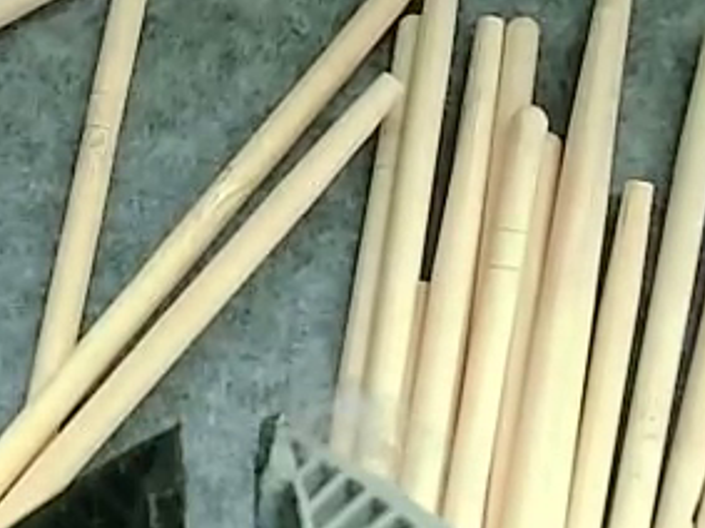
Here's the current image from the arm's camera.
Quick one: depth of point (x=290, y=90) (mm)? Roughly is fine.
170
Kindly provide the distance between point (x=484, y=103) and point (x=499, y=315). Use mm. Roughly is fine.
32
what is distance between point (x=409, y=56) and point (x=290, y=90)
Use mm. Roughly is fine.
19
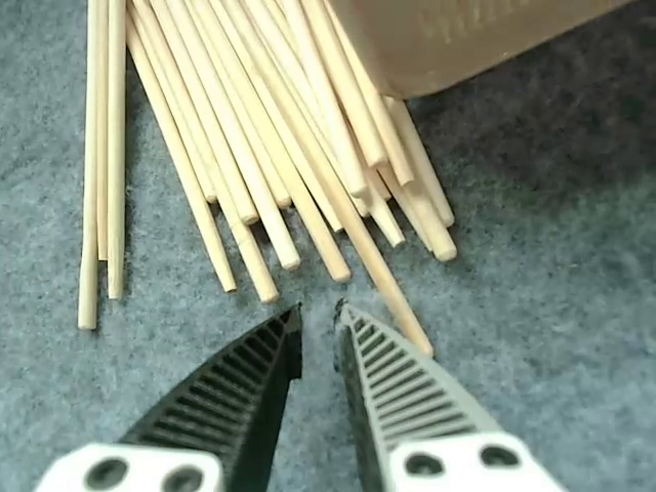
Quick one: depth of point (x=595, y=273) (mm)? Roughly is fine.
119
Kindly provide the distance between point (x=323, y=207) and point (x=130, y=452). Use mm. Roughly is fine.
84
what is distance between point (x=485, y=72) and point (x=595, y=273)
Use mm. Roughly is fine.
62
